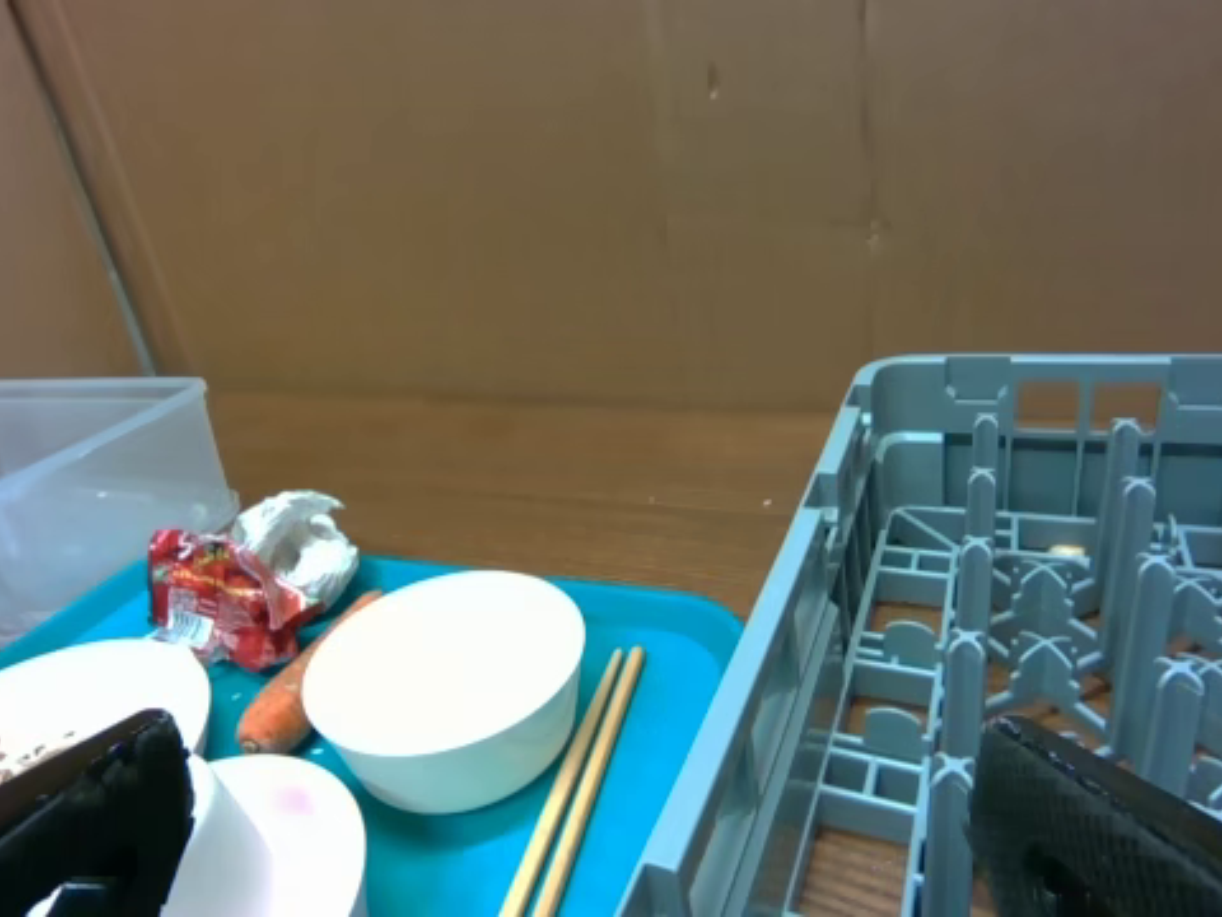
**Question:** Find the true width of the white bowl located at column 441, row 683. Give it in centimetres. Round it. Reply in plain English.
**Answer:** It's about 11 cm across.

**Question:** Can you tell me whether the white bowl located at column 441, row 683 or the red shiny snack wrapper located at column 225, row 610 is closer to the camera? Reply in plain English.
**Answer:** It looks like the white bowl is nearer.

